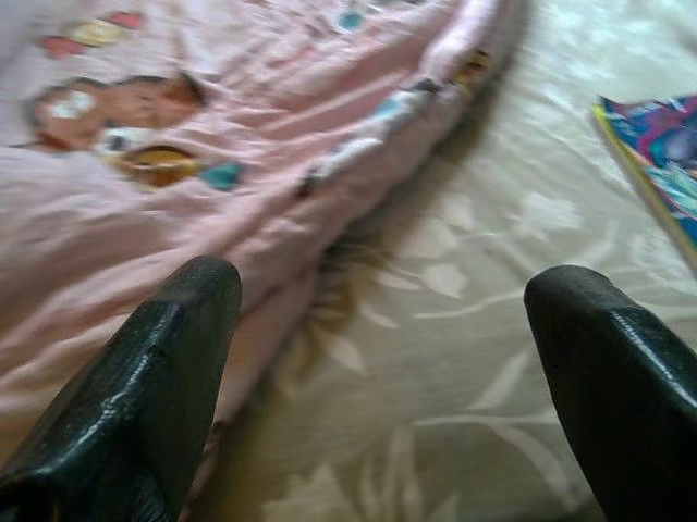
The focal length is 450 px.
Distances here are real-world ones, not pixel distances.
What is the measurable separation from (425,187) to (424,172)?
0.058 ft

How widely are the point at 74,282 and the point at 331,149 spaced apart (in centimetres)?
19.2

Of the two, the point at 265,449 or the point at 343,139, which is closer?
the point at 265,449

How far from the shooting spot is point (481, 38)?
39.5 cm

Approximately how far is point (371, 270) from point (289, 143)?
119 mm

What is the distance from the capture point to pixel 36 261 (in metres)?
0.213

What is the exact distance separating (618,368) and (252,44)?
0.515 m

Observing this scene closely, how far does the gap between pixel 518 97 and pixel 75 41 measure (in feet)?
1.647

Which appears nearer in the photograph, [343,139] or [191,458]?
[191,458]

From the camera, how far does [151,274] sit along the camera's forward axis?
8.90 inches

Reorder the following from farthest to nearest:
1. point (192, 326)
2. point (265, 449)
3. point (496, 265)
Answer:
point (496, 265), point (265, 449), point (192, 326)

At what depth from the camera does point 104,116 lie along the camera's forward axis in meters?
0.423

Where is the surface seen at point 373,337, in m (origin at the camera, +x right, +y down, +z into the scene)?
(0.015, 0.049, 0.282)

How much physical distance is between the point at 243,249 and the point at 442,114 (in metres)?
0.205

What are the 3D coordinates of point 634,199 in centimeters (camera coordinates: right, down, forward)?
(22.2, -4.9, 33.4)

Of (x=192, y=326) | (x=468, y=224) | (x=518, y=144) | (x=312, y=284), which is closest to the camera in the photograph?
(x=192, y=326)

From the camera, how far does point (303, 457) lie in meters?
0.252

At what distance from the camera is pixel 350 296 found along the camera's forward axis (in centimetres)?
30.1

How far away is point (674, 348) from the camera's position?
6.4 cm

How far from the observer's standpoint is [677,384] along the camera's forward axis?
2.30 inches

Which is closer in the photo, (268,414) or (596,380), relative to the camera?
(596,380)

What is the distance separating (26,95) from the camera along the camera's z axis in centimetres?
44.6

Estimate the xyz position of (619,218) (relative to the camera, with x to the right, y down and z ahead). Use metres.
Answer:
(0.204, -0.034, 0.325)
